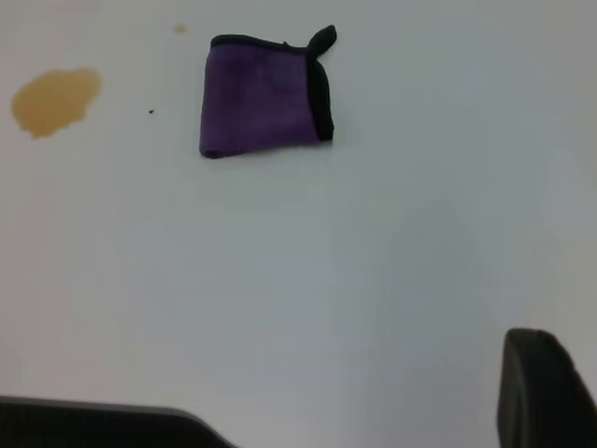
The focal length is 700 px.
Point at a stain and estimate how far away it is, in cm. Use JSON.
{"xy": [54, 99], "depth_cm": 59.1}
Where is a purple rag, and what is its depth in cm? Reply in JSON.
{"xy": [267, 96], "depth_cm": 57.3}
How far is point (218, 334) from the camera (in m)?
0.487
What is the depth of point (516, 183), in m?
0.548
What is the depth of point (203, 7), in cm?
64.6
